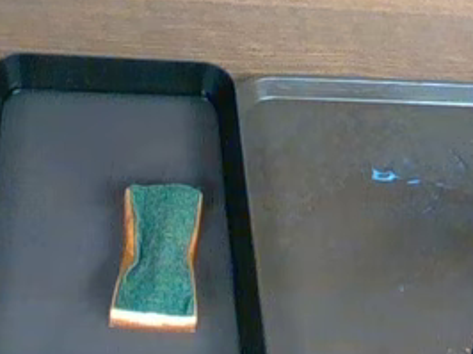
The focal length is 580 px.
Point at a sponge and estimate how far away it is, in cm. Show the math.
Location: (159, 257)
Endpoints: (152, 330), (160, 184)
Span in pixels = √((160 - 152)² + (330 - 184)²) = 146 px
Actual span ≈ 9.7 cm
Distance from the camera = focal length × actual span / span in pixels = 580 × 9.7 / 146 = 38.5 cm
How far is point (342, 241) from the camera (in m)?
0.43
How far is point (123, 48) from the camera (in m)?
0.51
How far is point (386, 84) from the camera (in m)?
0.52
